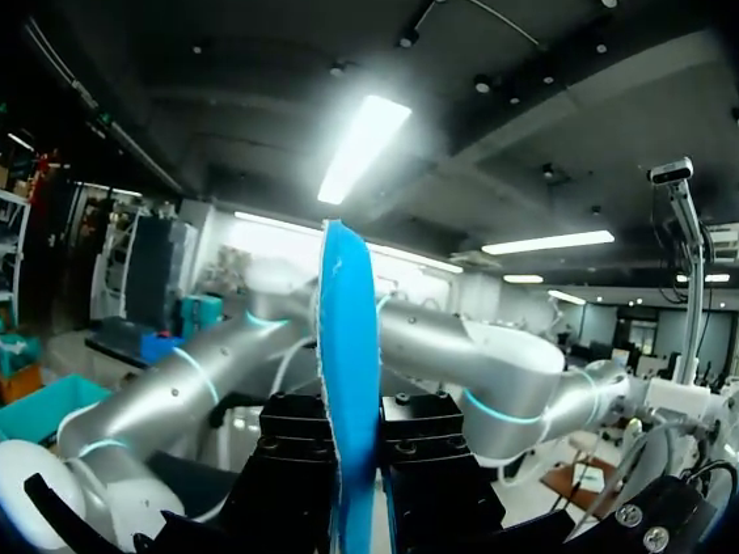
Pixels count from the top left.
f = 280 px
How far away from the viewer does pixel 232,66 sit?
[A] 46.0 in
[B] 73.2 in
[B]
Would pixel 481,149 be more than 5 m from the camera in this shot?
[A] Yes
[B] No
[B]
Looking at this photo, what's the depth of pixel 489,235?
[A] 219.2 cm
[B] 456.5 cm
[B]
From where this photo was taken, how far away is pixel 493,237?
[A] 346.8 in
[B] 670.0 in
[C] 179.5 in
[C]
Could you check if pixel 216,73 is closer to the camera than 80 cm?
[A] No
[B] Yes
[A]
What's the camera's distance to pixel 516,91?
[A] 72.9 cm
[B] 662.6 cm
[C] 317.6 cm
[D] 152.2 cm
[D]
